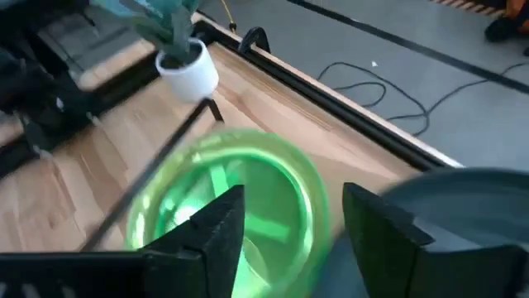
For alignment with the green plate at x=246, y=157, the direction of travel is left.
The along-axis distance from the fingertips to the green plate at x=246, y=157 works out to 12.3 cm.
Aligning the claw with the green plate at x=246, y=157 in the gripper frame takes 3.1 cm left and 3.4 cm down.
